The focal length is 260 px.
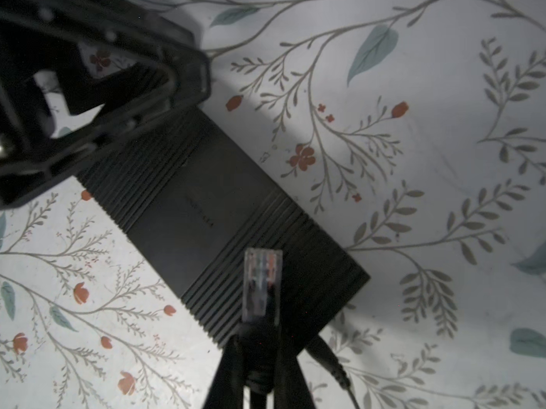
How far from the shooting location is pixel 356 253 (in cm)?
12.9

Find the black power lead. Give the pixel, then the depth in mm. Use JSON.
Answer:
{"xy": [328, 362], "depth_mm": 127}

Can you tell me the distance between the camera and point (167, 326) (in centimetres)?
14.1

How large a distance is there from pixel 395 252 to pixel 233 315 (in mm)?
81

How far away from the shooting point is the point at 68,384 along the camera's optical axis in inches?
5.86

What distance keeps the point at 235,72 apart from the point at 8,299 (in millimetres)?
194

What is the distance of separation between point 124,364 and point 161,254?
7.7 centimetres

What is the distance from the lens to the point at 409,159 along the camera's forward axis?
12.8cm

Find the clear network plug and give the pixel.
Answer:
(262, 285)

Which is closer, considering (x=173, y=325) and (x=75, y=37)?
(x=75, y=37)

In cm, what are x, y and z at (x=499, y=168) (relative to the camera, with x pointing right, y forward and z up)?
(10.2, 12.2, 1.6)

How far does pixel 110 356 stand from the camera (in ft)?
0.48

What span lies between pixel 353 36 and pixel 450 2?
4.6 centimetres

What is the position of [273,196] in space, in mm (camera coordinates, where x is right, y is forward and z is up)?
(0, 111, 3)

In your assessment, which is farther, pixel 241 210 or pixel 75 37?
pixel 241 210

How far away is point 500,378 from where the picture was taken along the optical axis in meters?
0.12

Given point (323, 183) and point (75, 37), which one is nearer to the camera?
point (75, 37)

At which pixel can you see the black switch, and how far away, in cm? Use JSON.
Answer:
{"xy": [208, 200], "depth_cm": 11.4}

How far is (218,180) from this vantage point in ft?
0.37

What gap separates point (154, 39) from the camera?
0.08m
